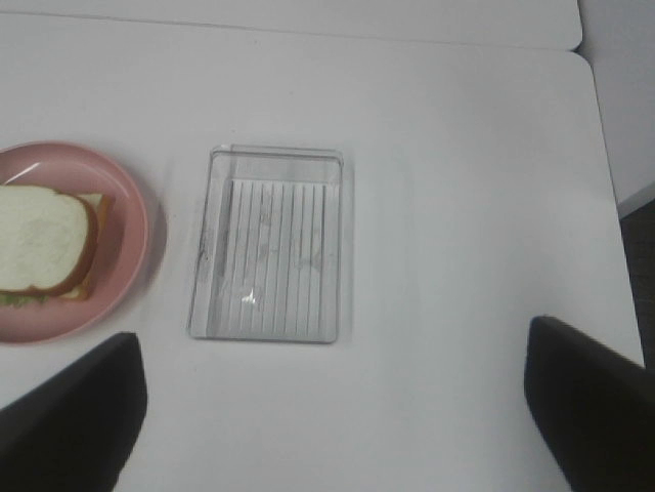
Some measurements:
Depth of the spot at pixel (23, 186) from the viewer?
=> 494mm.
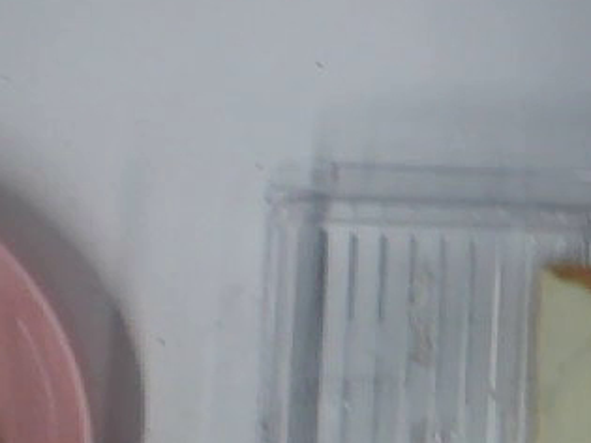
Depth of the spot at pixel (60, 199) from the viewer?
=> 359mm.
